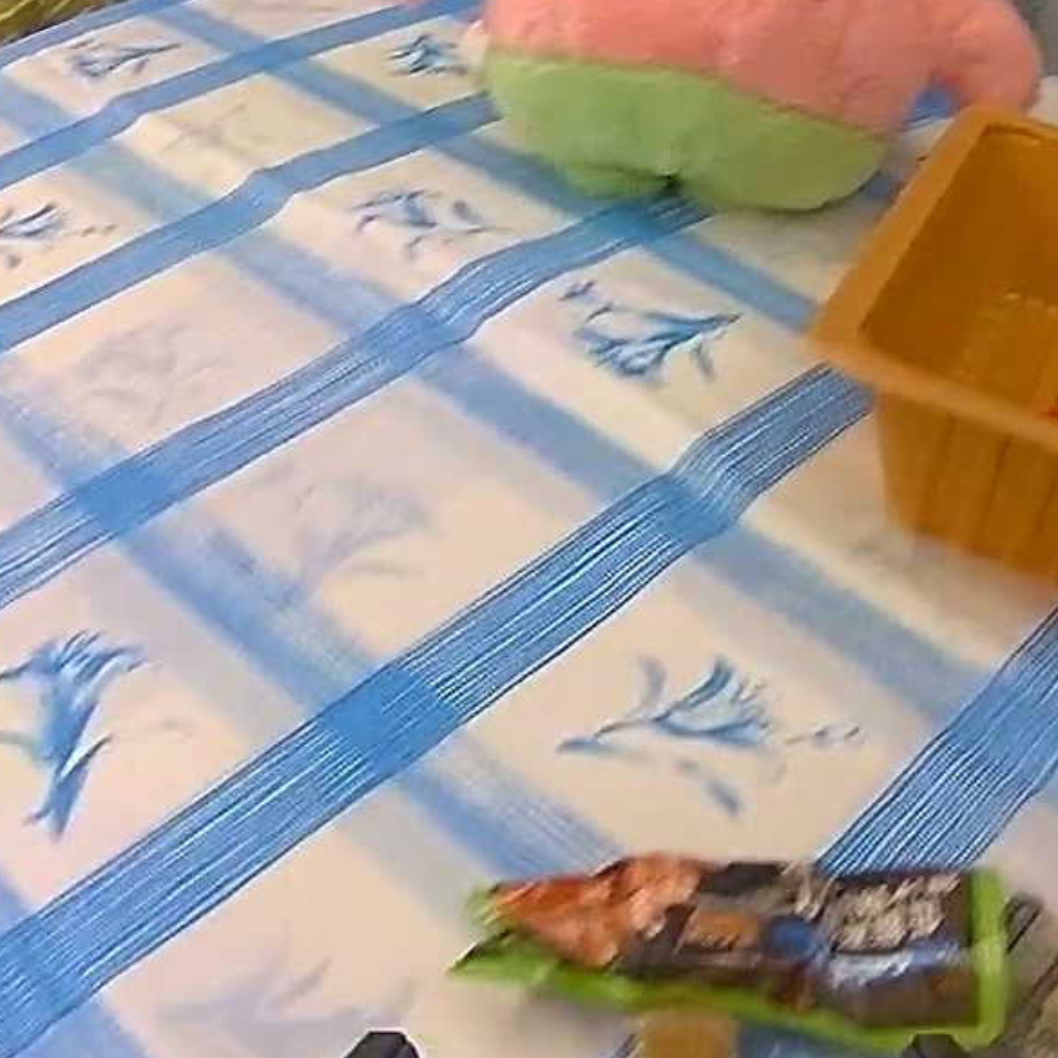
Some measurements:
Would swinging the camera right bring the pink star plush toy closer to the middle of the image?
Yes.

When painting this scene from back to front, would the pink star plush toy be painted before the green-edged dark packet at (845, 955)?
Yes.

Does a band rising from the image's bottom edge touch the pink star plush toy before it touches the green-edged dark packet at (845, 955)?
No.

